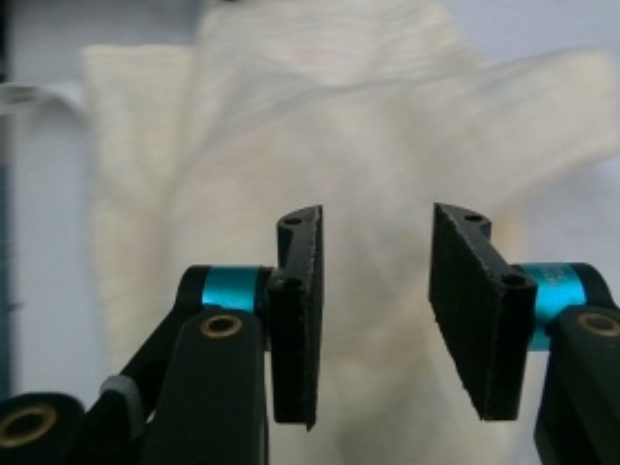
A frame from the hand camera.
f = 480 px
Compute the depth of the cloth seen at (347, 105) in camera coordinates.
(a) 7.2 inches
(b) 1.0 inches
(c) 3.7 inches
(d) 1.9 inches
(a)

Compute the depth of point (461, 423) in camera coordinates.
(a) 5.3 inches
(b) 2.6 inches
(a)

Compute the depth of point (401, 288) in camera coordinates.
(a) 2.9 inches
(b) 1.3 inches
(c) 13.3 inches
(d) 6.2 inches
(d)

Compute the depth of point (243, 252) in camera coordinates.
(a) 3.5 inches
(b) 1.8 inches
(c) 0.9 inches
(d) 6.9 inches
(d)

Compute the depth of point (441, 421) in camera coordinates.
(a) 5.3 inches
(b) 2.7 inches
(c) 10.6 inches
(a)

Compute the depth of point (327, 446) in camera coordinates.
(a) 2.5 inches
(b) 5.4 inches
(b)

